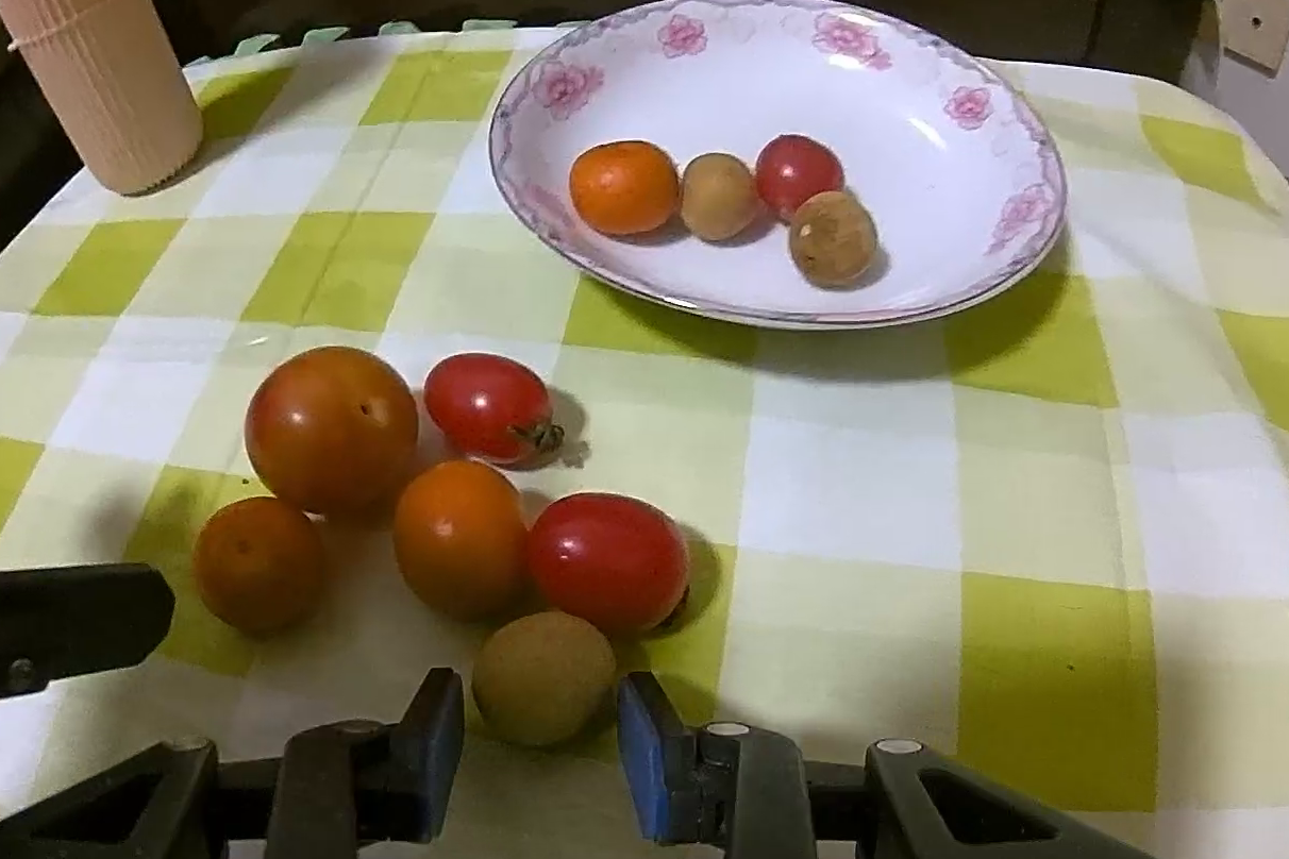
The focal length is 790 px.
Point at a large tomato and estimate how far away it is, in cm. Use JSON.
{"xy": [332, 428], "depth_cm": 17.9}
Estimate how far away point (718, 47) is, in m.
0.265
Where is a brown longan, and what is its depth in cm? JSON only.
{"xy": [545, 691], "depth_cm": 15.3}
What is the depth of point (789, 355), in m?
0.211
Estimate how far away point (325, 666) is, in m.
0.186
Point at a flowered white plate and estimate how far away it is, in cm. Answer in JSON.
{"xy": [904, 88], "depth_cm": 24.2}
